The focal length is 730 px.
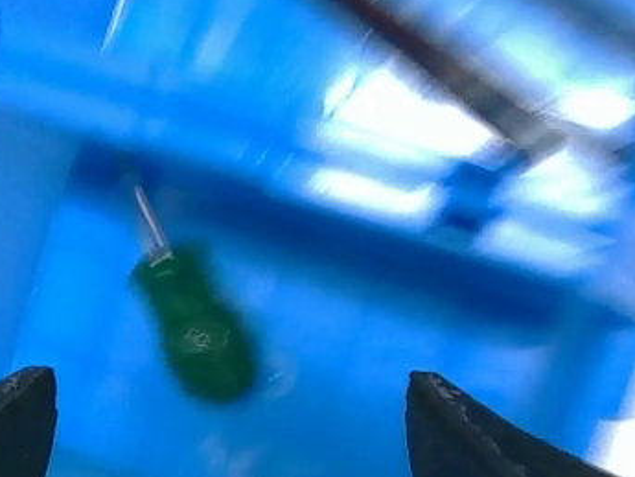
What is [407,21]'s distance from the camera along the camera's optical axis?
29.5 cm

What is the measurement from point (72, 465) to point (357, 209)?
7.54 inches

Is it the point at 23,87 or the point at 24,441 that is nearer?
the point at 24,441

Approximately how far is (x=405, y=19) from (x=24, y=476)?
233mm

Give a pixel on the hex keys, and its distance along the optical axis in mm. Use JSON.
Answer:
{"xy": [404, 37], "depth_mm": 294}

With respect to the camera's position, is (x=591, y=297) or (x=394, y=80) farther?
(x=394, y=80)

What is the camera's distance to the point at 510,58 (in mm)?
288

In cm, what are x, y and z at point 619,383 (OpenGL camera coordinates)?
(8.3, -4.0, -20.2)

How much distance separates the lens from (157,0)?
1.016 ft

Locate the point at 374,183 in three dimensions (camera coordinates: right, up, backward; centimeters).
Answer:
(1.4, 1.3, -18.4)

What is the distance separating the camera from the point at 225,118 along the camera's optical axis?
0.19 m

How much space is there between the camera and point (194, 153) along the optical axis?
19.0 cm

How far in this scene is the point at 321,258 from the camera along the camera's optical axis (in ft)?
0.96

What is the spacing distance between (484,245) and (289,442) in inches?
5.72

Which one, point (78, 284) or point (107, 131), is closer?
point (107, 131)

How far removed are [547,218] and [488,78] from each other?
0.12 metres

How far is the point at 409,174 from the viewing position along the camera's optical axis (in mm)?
183

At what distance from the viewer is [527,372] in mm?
277
